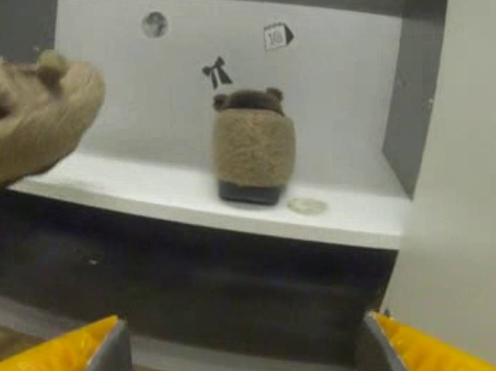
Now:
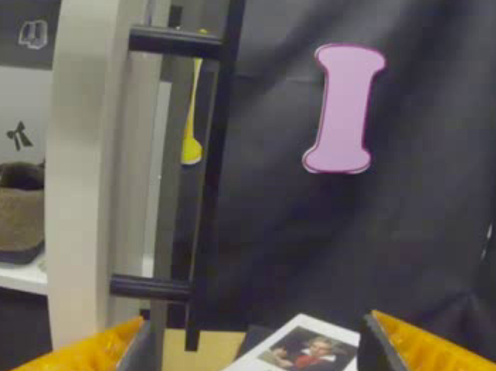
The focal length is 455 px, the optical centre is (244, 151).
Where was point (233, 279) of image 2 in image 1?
hidden
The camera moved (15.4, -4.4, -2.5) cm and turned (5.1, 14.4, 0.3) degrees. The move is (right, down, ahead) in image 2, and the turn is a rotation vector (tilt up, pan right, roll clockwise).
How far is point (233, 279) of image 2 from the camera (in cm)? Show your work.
Match in image 1: hidden, so can't triangulate
Estimated depth: about 88.2 cm
